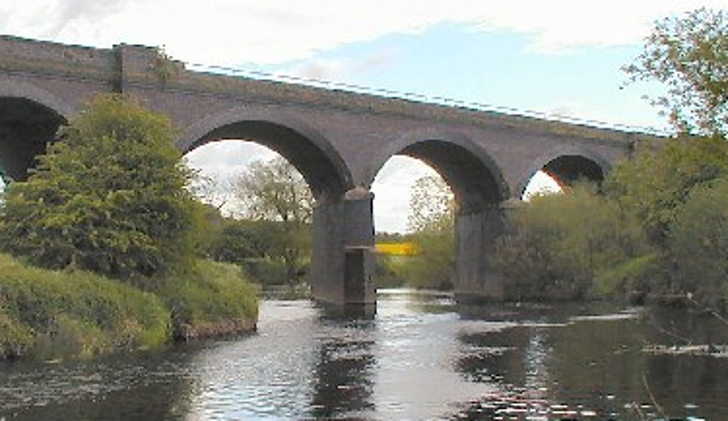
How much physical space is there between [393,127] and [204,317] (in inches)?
707

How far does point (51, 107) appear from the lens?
3238 centimetres

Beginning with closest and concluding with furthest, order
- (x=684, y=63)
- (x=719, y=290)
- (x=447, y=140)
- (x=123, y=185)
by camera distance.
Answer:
(x=684, y=63), (x=123, y=185), (x=719, y=290), (x=447, y=140)

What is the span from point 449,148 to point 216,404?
3353 centimetres

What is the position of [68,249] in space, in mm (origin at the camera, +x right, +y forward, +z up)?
(-6907, 26438, -909)

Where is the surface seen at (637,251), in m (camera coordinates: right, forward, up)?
(11.31, 47.75, -1.69)

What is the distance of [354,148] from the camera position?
42977 mm

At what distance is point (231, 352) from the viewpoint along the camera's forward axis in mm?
23527

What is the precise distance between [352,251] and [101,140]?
655 inches

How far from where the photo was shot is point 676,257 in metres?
41.1

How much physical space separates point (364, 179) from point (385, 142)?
1.82 m

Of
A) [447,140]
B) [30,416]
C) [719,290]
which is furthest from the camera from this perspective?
[447,140]

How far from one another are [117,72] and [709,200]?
19.8 meters

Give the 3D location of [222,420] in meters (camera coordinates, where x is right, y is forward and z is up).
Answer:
(-1.77, 14.17, -2.62)

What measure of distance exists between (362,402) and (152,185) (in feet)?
44.5

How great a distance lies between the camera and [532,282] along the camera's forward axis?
50414 millimetres

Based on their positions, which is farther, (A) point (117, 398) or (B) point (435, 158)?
(B) point (435, 158)

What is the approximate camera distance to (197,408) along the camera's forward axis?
15144 mm

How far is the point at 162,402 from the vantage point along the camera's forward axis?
617 inches

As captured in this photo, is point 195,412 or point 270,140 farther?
point 270,140

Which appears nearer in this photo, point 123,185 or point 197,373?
point 197,373

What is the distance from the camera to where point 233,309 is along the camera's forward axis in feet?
97.8

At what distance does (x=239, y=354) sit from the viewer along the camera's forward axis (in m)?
23.1
